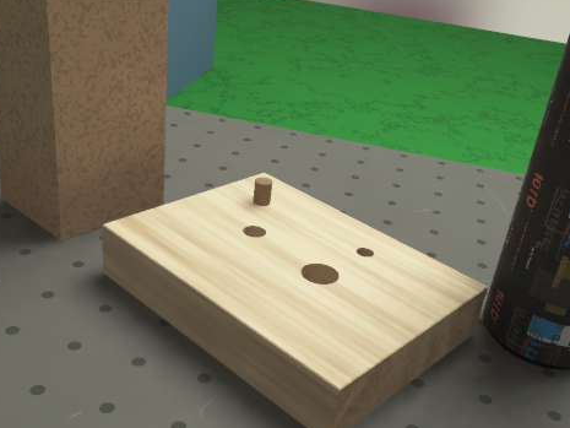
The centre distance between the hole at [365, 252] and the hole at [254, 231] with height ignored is 5 centimeters.
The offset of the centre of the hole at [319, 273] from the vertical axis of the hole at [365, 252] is 3 centimeters.
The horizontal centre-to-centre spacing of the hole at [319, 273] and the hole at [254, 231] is 4 centimeters.
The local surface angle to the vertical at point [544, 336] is 0°.
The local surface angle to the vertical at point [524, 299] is 0°.
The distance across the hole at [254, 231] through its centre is 1 centimeter.
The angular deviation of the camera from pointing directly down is 63°.
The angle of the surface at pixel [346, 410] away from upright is 0°.
